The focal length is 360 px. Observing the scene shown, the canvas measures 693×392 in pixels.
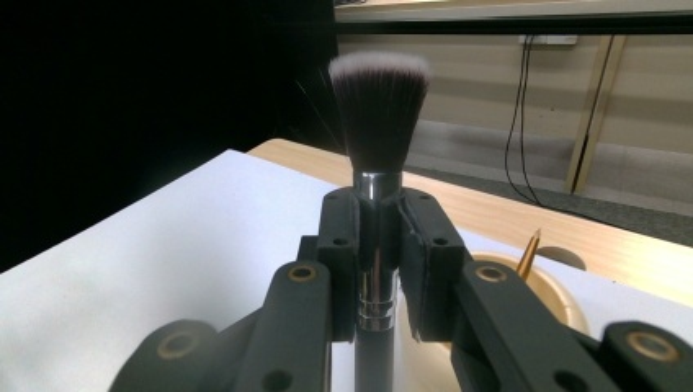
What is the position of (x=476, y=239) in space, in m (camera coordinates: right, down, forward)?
(0.140, 0.048, 0.382)

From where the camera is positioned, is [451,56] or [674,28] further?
[451,56]

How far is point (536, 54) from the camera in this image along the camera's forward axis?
1221 millimetres

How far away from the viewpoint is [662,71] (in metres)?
1.069

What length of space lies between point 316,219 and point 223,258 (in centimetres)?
11.9

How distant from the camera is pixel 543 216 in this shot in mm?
422

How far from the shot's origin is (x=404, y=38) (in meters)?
1.459

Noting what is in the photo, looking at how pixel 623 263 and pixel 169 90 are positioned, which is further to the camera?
pixel 169 90

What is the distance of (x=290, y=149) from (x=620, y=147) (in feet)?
4.050

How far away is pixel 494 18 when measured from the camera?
2.967 ft

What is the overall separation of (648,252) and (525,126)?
3.760 ft

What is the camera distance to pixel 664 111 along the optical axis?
3.670 ft

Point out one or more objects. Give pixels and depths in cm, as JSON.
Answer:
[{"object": "makeup brush", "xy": [378, 105], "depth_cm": 7.4}]

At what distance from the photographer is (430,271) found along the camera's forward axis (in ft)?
0.238

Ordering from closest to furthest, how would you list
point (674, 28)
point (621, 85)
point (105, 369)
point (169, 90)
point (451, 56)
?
point (105, 369), point (674, 28), point (169, 90), point (621, 85), point (451, 56)

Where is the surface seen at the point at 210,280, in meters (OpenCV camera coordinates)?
(-0.149, 0.093, 0.387)

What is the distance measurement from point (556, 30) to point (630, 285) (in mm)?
735

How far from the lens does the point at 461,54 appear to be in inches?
53.70
